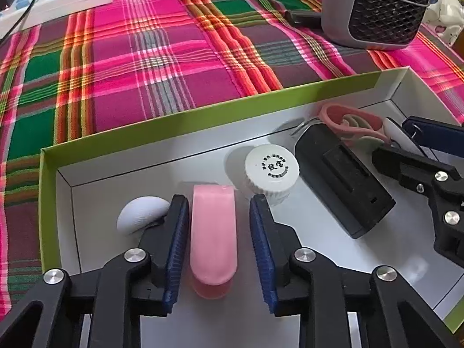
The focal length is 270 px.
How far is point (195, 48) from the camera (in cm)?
21.0
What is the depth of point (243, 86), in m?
0.18
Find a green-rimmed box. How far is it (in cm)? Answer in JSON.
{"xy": [91, 175], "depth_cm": 12.8}
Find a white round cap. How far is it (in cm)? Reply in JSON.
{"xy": [271, 165], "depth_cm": 12.5}
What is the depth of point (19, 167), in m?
0.14
